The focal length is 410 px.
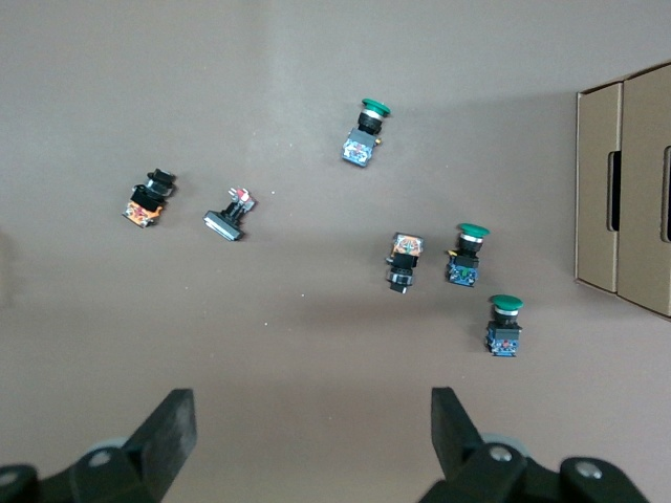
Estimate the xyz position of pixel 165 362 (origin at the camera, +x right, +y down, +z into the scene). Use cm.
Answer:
(-25.3, 15.9, 58.9)

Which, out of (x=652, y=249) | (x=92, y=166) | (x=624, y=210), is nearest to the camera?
(x=652, y=249)

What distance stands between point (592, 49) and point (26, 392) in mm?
916

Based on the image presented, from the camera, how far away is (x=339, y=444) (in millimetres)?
604

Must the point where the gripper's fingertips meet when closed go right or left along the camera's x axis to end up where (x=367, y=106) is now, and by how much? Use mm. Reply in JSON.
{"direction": "right", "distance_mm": 47}

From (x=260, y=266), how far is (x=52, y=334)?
327 millimetres

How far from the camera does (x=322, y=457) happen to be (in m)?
0.608

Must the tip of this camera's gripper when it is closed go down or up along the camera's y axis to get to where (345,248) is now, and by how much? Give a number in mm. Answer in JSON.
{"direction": "up", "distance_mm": 66}

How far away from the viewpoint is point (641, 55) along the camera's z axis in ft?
1.627

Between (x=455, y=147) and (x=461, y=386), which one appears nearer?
(x=455, y=147)

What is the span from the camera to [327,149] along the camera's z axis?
52.8 centimetres

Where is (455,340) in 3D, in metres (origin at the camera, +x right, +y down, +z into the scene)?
(0.164, 0.122, 0.568)

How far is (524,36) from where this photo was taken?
496mm

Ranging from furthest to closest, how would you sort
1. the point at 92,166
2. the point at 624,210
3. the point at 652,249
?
the point at 92,166, the point at 624,210, the point at 652,249

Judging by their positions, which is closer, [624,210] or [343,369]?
[624,210]

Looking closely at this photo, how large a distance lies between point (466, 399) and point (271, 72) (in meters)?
0.522

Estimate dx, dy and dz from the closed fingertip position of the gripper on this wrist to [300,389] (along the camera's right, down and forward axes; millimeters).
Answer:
(-44, 139, 426)

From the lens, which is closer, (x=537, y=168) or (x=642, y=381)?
(x=537, y=168)

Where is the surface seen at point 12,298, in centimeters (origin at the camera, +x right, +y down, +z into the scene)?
(-47.0, 6.5, 57.9)

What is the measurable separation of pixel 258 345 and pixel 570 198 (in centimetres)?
46.9

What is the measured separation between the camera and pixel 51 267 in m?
0.569

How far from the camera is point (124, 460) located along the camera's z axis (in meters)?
0.104

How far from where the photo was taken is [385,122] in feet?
1.705

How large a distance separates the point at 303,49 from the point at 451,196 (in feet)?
0.872

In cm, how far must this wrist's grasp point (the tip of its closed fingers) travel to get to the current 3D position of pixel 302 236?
39.6

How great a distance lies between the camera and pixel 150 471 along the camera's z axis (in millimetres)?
116

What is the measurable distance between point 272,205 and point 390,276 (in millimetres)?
183
